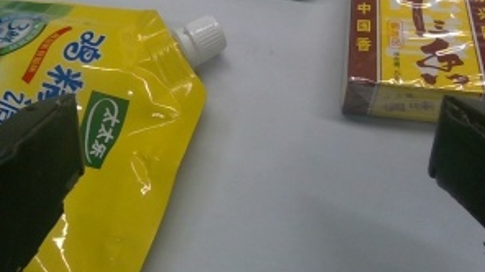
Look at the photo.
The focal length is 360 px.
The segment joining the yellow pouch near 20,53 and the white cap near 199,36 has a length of 9 cm.
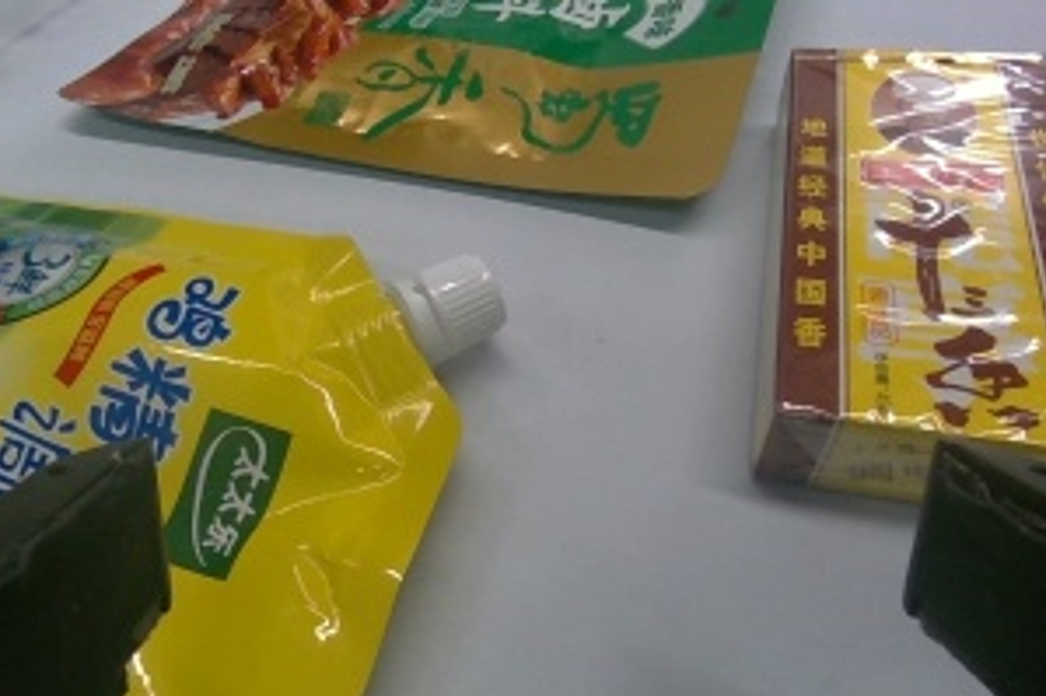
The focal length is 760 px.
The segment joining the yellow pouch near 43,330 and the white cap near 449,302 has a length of 9 cm.
